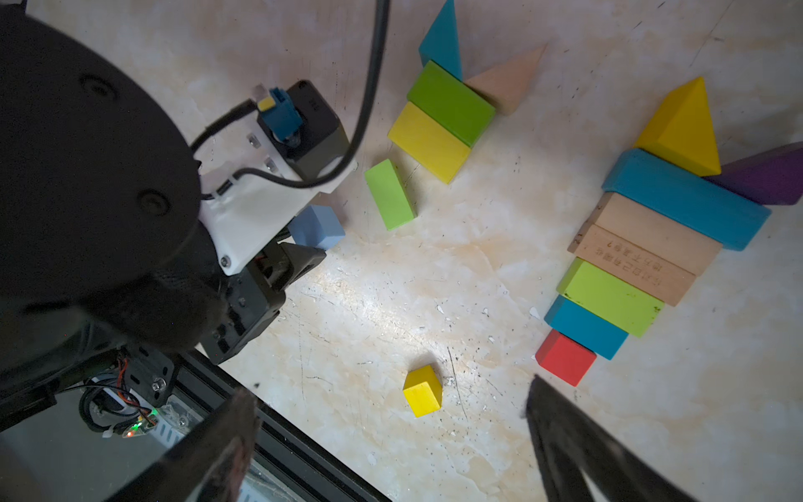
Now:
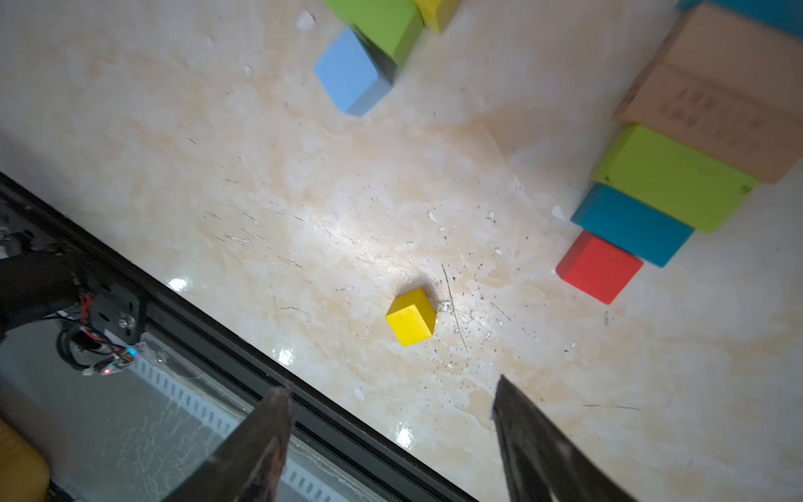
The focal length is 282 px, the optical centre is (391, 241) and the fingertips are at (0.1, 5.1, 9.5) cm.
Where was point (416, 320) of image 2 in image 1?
[427, 394]
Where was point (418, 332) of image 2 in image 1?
[429, 405]
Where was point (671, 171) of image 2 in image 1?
[608, 293]
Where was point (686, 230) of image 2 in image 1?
[623, 334]
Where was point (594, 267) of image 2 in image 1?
[562, 356]
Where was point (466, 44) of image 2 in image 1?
[466, 192]
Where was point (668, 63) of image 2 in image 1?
[598, 225]
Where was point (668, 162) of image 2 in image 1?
[605, 287]
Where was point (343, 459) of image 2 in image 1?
out of view
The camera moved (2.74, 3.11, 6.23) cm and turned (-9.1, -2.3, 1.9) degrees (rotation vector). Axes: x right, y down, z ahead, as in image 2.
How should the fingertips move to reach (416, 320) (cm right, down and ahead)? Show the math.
Match in image 1: (427, 394)
Lens distortion: small
Without the rotation = (427, 394) rotated by (9.1, 2.3, -1.9) degrees = (440, 340)
Parallax in x = 440 − 416 = 24 px
Pixels from centre = 440 − 391 = 49 px
Depth = (focal length × move right − pixels from centre × move ahead) / parallax = (282 × 2.74 − 49 × 6.23) / 24 = (772.68 − 305.27) / 24 = 467.41 / 24 = 19.5 cm
Right of the camera ≈ 1.7 cm
Down from the camera ≈ 5.1 cm
From the fingertips = (right, down, depth) − fingertips = (1.7, 5.1, 19.5) − (0.1, 5.1, 9.5) = (1.6, 0.0, 10.0) cm
Would closing now pinch that exact spot? no
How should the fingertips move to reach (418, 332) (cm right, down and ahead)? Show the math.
Match in image 1: (429, 405)
Lens distortion: small
Without the rotation = (429, 405) rotated by (9.1, 2.3, -1.9) degrees = (442, 349)
Parallax in x = 442 − 418 = 24 px
Pixels from centre = 442 − 391 = 51 px
Depth = (focal length × move right − pixels from centre × move ahead) / parallax = (282 × 2.74 − 51 × 6.23) / 24 = (772.68 − 317.73) / 24 = 454.95 / 24 = 19.0 cm
Right of the camera ≈ 1.8 cm
Down from the camera ≈ 5.8 cm
From the fingertips = (right, down, depth) − fingertips = (1.8, 5.8, 19.0) − (0.1, 5.1, 9.5) = (1.7, 0.7, 9.5) cm
Would closing now pinch that exact spot? no
